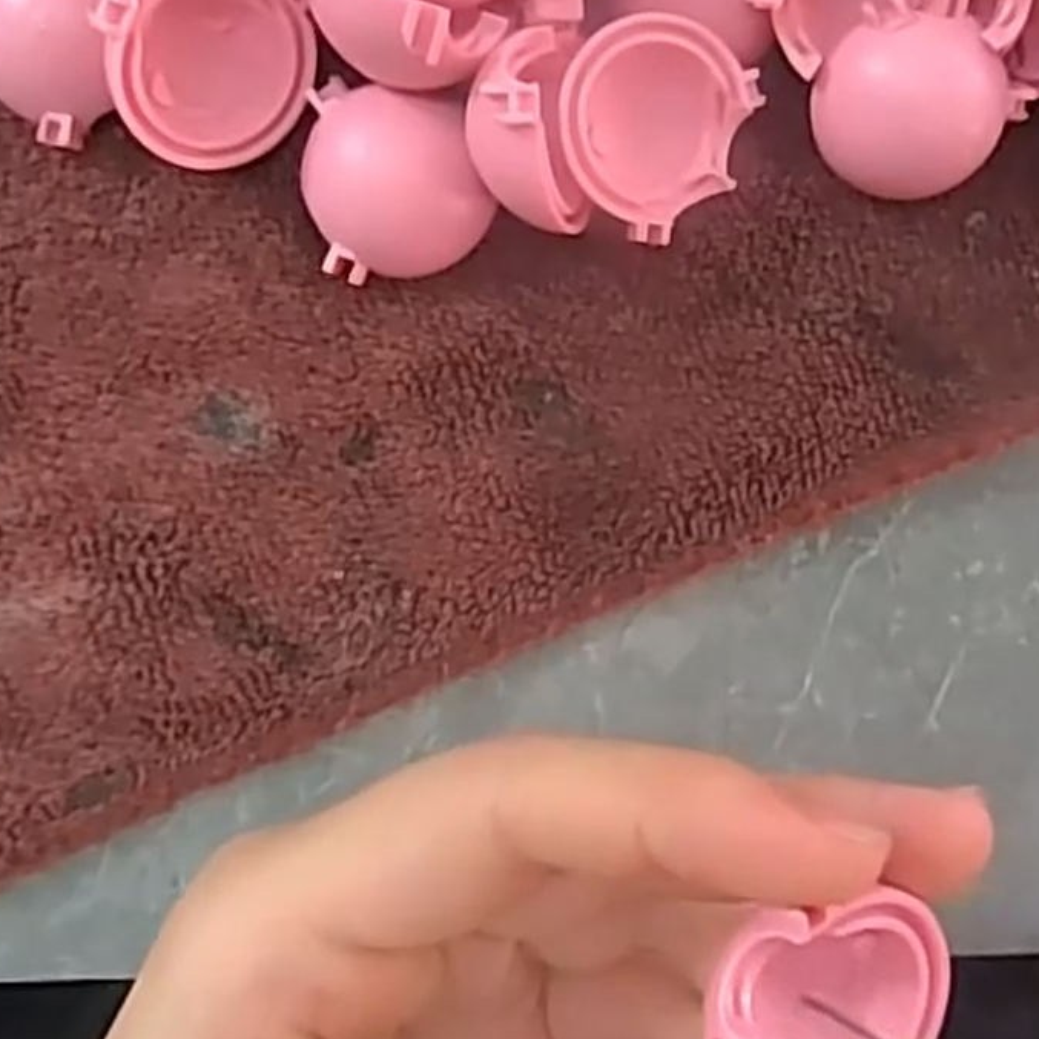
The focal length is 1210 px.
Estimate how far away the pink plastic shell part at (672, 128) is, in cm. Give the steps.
Opposite edges: (656, 12), (656, 245)
Real size ≈ 3.5 cm
Size in pixels = 245 - 12 = 233 px
Depth = focal length · real size / size in pixels = 1210 · 3.5 / 233 = 18.2 cm
